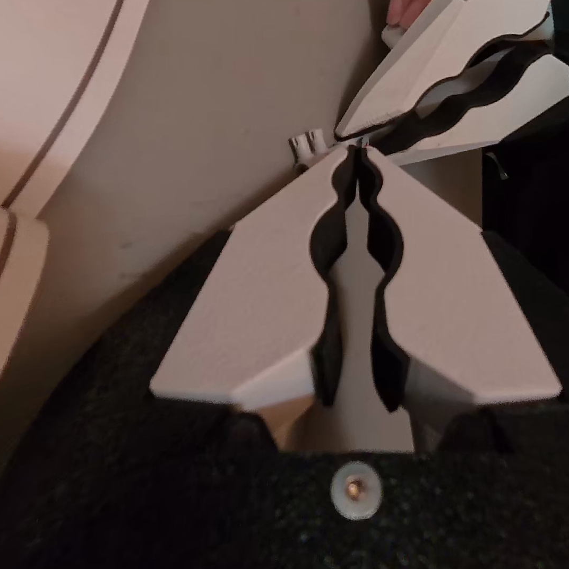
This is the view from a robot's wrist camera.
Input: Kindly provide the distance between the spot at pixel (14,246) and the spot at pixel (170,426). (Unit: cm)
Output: About 3.7 cm
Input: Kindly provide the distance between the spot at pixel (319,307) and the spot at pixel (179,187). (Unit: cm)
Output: About 5.3 cm
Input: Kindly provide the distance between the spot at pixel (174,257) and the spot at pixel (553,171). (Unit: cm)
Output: About 30.7 cm
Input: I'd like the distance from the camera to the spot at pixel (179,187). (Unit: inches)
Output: About 4.4 in
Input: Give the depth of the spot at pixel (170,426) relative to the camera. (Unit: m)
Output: About 0.069 m
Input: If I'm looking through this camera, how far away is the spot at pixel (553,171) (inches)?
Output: About 11.5 in
